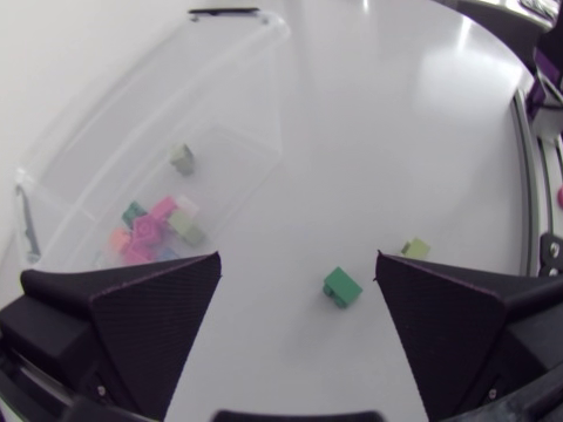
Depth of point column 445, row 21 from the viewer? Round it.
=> Roughly 46 centimetres from the viewpoint.
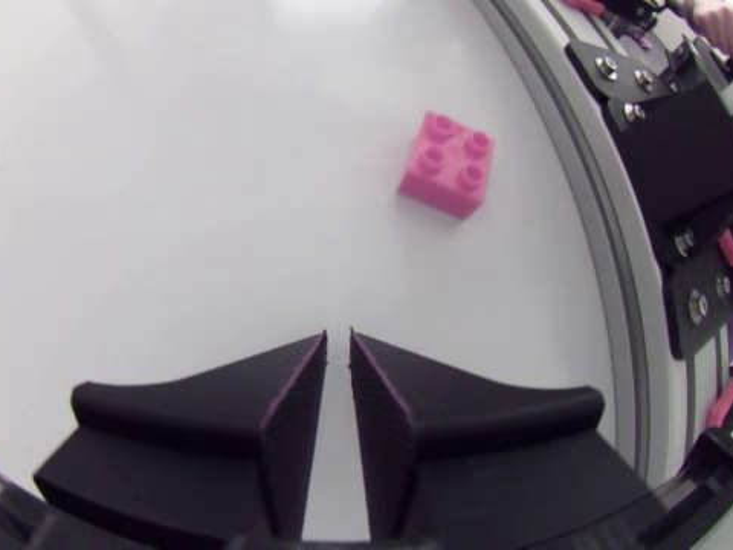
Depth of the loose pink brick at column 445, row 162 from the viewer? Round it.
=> Roughly 12 centimetres from the viewpoint.
